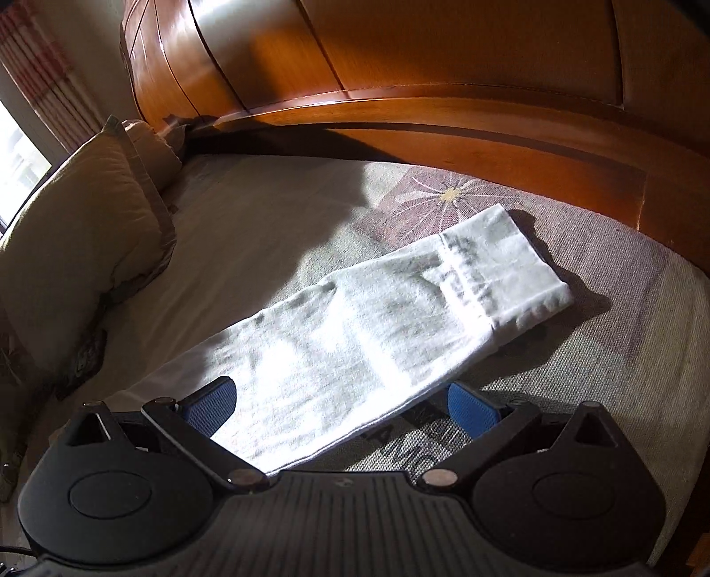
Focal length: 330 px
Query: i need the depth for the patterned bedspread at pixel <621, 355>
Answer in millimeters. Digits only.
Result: 115
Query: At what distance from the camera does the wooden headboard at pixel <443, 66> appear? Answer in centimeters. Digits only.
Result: 18.5
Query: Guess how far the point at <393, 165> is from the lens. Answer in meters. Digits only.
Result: 0.292
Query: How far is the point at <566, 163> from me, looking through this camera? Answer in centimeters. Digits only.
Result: 16.8
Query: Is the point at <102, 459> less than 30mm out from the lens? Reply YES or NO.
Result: NO
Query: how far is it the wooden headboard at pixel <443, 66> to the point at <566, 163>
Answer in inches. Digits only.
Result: 4.3
